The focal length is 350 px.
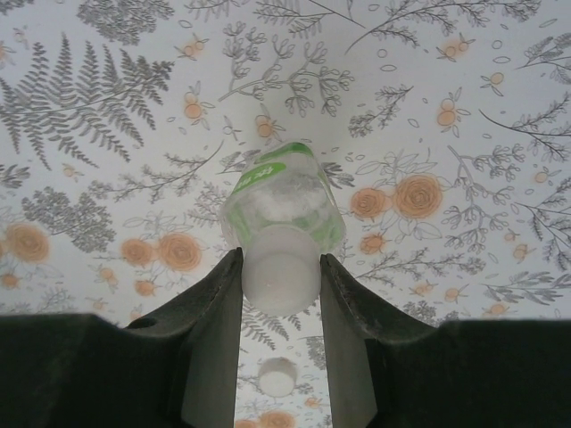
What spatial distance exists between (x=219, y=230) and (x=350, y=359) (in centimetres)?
24.7

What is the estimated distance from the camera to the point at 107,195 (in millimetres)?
307

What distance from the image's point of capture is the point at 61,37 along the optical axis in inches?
10.20

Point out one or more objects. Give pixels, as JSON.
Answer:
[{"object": "green-labelled clear bottle", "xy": [285, 201]}]

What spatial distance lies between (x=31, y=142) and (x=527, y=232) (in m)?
0.427

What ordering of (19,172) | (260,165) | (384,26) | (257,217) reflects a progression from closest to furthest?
(257,217)
(260,165)
(384,26)
(19,172)

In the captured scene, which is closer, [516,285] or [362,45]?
[362,45]

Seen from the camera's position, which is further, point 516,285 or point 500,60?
point 516,285

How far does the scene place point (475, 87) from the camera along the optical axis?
25.7 centimetres

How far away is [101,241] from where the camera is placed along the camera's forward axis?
0.325 metres

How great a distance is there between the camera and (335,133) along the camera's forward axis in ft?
0.903

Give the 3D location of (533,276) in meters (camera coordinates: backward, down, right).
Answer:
(-0.313, 0.058, 0.221)

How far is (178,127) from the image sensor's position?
0.919 ft

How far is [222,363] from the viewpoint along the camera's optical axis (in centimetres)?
9.3

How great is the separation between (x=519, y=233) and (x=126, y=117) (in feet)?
1.122

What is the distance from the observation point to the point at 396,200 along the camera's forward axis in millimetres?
293

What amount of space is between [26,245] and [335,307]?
0.351 metres

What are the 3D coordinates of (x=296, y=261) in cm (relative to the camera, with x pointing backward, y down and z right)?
(-13.5, 1.9, 0.4)
